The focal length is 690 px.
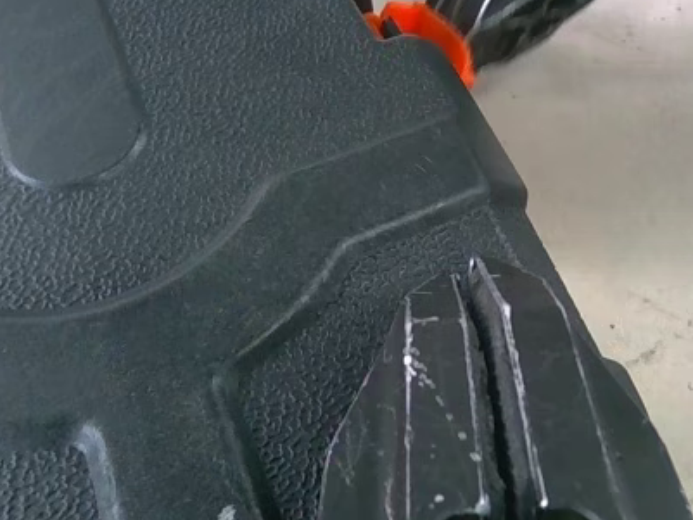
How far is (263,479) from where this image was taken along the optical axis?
0.086 meters

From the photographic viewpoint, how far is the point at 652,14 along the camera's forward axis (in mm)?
186

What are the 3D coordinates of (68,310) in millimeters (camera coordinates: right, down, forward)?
(-38, 7, 98)

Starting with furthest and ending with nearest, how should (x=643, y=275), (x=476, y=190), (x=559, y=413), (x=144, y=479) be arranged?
(x=643, y=275)
(x=476, y=190)
(x=144, y=479)
(x=559, y=413)

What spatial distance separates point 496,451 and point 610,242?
0.100 meters

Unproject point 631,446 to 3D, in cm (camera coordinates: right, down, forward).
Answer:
(2.7, 1.7, 6.1)

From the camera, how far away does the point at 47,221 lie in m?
0.106

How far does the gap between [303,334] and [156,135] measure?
1.71 inches

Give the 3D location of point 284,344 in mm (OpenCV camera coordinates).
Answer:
(-8, 12, 96)

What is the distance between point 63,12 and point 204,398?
79mm

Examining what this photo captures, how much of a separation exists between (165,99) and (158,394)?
0.053 meters

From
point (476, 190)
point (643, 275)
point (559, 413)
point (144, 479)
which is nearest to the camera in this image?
point (559, 413)

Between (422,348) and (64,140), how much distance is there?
0.073m

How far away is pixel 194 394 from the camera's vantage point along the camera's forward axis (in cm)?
9.1

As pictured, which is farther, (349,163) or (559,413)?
(349,163)

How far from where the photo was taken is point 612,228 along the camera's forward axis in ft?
0.497

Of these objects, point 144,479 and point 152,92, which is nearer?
point 144,479

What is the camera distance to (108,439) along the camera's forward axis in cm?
8.7

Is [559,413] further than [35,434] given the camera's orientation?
No

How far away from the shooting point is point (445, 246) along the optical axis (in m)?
0.107

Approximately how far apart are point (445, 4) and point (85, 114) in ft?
0.278

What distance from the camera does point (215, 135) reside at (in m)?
0.115

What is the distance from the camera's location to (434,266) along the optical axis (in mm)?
105
